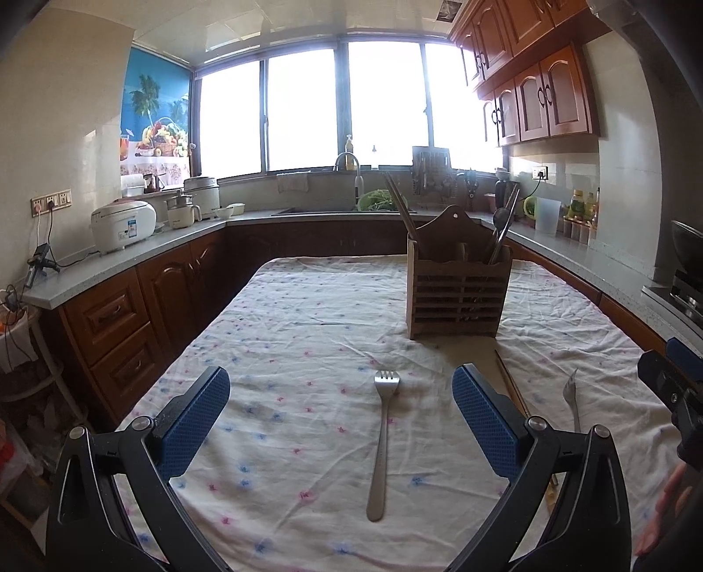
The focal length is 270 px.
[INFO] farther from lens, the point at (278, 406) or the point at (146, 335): The point at (146, 335)
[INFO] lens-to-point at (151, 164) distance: 150.0 centimetres
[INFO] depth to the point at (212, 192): 165.4 centimetres
